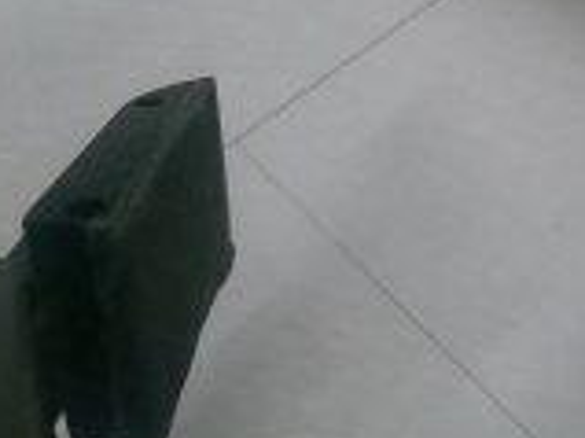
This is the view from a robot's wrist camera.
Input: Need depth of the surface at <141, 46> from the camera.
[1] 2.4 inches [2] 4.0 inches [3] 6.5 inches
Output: 3
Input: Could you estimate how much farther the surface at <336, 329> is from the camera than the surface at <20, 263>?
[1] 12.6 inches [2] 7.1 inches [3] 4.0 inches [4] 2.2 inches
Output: 4
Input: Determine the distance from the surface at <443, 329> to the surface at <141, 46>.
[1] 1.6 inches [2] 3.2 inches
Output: 2
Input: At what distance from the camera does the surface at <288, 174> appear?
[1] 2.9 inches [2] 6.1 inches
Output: 2
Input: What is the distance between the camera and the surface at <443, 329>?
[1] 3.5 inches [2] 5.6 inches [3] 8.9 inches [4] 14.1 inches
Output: 2
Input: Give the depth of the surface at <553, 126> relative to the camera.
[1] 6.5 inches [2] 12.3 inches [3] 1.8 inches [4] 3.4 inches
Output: 1
